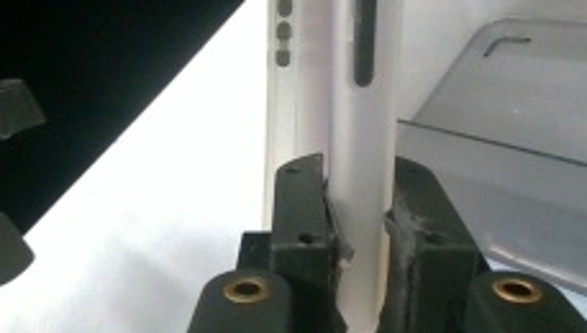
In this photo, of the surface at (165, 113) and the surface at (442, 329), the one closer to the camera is the surface at (442, 329).
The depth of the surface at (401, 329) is 83 millimetres.
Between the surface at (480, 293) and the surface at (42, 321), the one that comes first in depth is the surface at (480, 293).
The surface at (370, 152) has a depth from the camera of 88 millimetres.
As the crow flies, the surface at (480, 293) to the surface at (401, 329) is 14 millimetres.
